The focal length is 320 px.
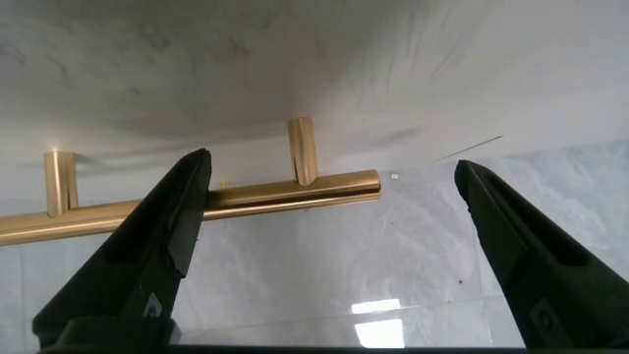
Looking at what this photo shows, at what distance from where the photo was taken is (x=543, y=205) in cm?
47.7

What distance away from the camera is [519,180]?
0.479 metres

